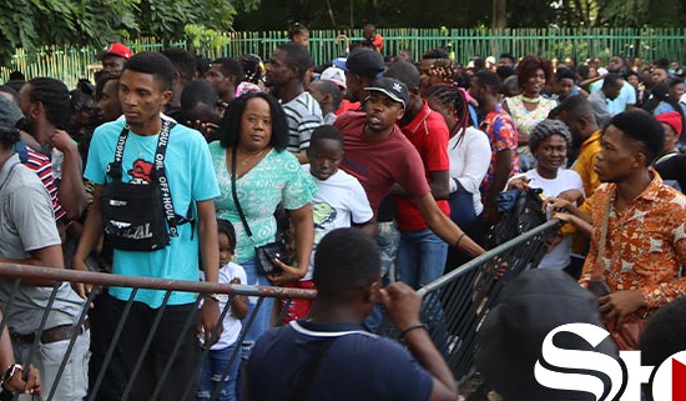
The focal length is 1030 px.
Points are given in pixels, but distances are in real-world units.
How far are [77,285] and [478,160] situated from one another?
11.2 ft

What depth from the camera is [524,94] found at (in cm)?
1005

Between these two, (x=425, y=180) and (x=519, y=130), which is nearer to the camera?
(x=425, y=180)

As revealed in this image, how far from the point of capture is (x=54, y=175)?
5800mm

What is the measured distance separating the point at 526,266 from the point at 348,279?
2796 millimetres

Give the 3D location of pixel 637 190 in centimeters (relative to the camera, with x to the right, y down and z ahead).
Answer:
(136, -5, 482)

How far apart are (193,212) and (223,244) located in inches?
21.6

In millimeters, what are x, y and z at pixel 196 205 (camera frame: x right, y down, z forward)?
(-701, 24, 4914)

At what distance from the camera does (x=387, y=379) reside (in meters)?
3.12

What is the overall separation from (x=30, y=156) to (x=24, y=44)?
5.36 meters

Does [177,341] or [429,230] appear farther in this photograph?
[429,230]

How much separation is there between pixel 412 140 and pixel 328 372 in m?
3.79

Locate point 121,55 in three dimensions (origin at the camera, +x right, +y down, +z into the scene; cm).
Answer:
(-180, -117, 832)

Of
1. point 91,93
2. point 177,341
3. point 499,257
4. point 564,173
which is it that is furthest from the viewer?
point 91,93

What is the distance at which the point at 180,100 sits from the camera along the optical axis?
735cm

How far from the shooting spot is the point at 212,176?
4894mm

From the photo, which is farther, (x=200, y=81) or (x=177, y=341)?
(x=200, y=81)

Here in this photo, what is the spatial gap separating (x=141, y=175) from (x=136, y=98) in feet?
1.21

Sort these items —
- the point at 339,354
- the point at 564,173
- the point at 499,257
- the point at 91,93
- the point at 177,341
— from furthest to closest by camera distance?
the point at 91,93 → the point at 564,173 → the point at 499,257 → the point at 177,341 → the point at 339,354

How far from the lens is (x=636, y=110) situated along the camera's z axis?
506cm

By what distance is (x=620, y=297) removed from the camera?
4736mm

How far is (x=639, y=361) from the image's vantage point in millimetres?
2288

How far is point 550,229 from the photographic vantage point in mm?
5832
